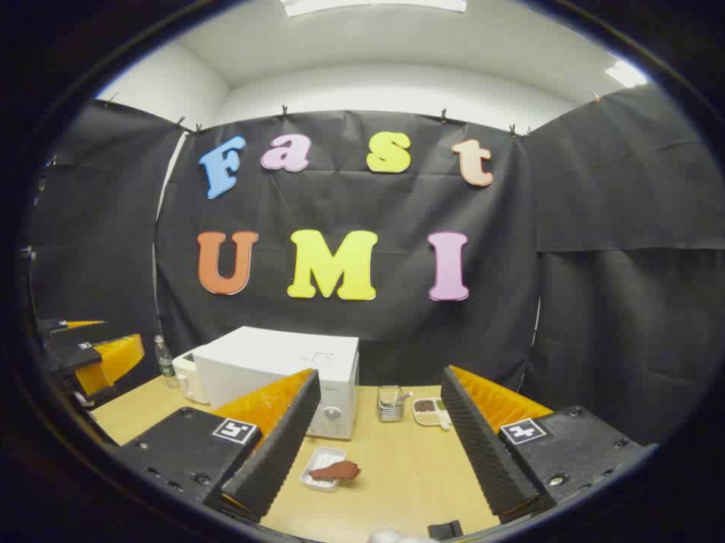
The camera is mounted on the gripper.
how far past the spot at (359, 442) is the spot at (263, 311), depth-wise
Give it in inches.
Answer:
18.8 inches
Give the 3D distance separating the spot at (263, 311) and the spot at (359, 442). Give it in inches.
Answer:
28.0 inches
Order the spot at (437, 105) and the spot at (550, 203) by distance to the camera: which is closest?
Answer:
the spot at (550, 203)
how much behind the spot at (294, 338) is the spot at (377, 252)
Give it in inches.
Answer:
10.1 inches
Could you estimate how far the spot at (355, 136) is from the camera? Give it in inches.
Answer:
37.7 inches
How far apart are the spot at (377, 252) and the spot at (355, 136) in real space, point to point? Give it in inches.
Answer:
24.9 inches
